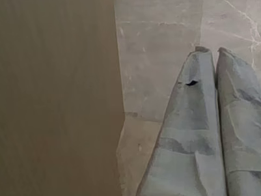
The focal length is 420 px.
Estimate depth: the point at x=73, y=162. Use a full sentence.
The point at x=73, y=162 lies at roughly 489 mm from the camera.
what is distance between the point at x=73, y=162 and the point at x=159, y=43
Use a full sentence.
In the real scene, the point at x=73, y=162 and the point at x=159, y=43 are separated by 776 mm, point to point.
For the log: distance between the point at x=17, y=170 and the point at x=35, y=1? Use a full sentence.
A string stretched from the point at x=17, y=170 to the point at x=35, y=1 would measure 136 mm.
